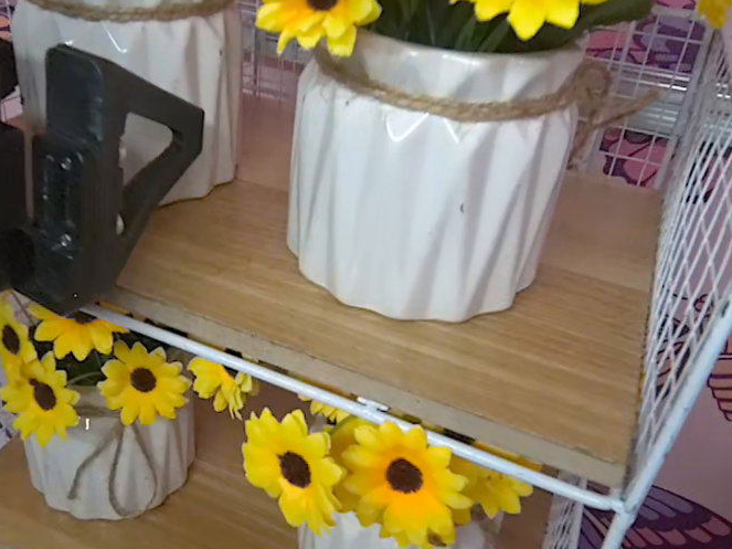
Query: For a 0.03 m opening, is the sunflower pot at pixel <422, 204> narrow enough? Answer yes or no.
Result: no
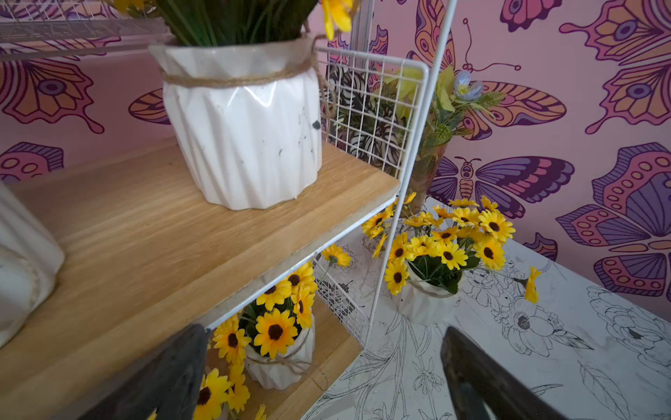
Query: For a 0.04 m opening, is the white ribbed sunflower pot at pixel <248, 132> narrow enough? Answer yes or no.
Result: no
